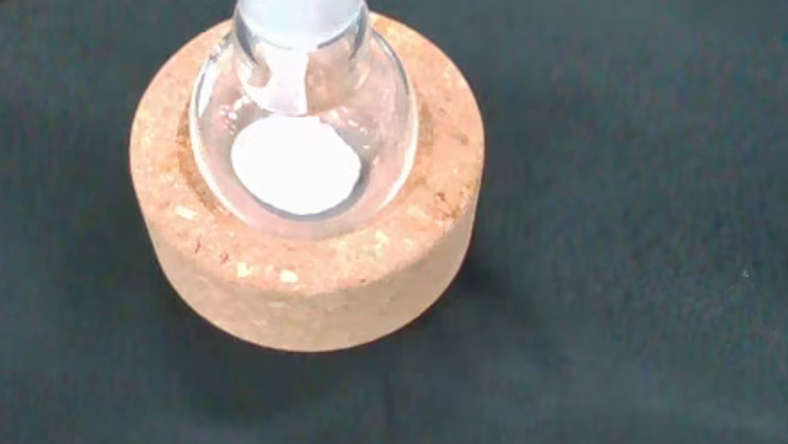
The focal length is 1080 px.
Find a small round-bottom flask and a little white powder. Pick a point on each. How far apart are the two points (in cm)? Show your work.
Small round-bottom flask: at (304, 114), depth ~ 22.1 cm
Little white powder: at (297, 164), depth ~ 22.9 cm
Offset in the image plane ~ 0.9 cm
Depth offset = 22.9 - 22.1 = 0.8 cm
Distance = sqrt(offset in the image plane**2 + depth offset**2) = sqrt(0.9**2 + 0.8**2) = 1.2 cm
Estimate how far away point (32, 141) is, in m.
0.28
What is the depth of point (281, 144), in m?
0.23
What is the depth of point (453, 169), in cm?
23.7
